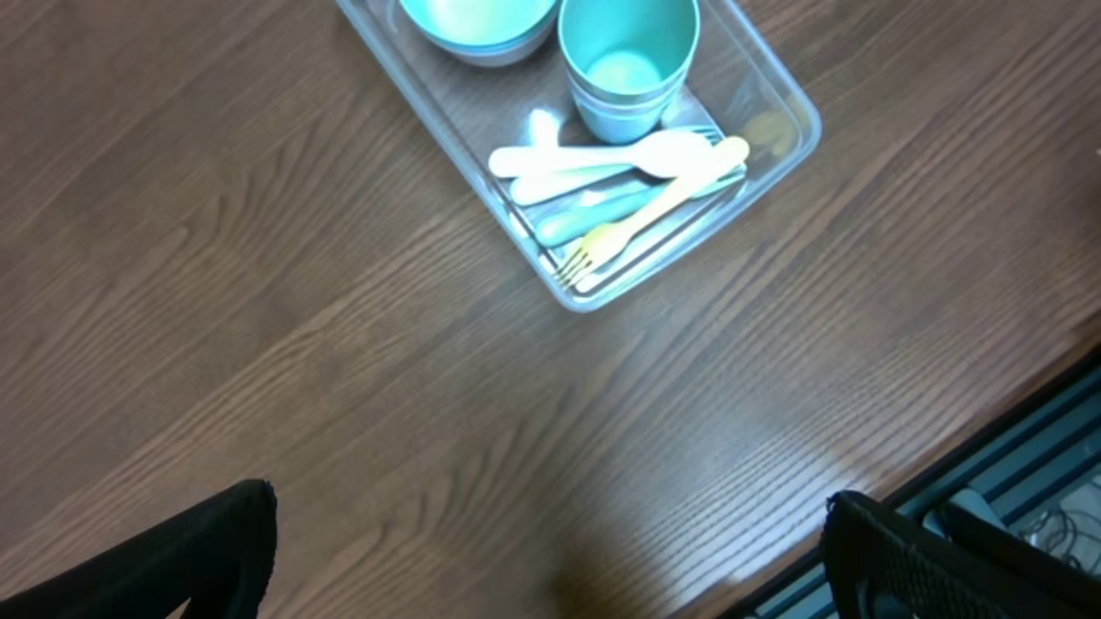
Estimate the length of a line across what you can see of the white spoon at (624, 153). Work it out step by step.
Actual size ≈ 15.6 cm
Opposite edges: (492, 153), (707, 153)
Size in the image = 707 - 492 = 215 px
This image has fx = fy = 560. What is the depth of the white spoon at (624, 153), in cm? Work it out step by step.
Distance = focal length × actual size / size in the image = 560 × 15.6 / 215 = 40.6 cm
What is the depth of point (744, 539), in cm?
41.5
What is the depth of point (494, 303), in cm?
42.8
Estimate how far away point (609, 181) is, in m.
0.422
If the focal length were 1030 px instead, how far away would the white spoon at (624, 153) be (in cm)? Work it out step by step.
Distance = focal length × actual size / size in the image = 1030 × 15.6 / 215 = 74.7 cm
